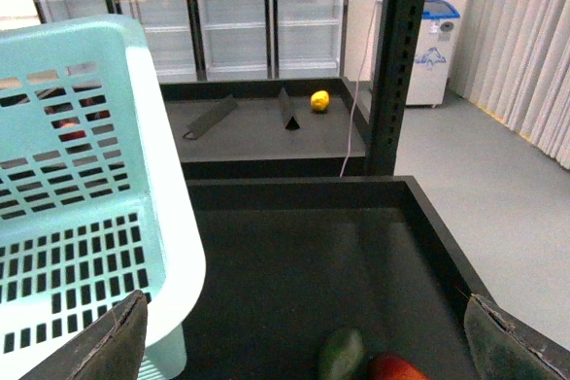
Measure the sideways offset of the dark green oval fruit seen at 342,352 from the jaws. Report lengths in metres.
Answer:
Right 0.081 m.
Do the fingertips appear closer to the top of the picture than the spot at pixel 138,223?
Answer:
No.
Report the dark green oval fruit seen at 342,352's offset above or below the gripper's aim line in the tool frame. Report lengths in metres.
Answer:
Down 0.335 m.
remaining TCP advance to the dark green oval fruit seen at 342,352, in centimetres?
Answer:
27.7 cm.
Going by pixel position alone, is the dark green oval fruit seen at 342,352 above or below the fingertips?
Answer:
Below.
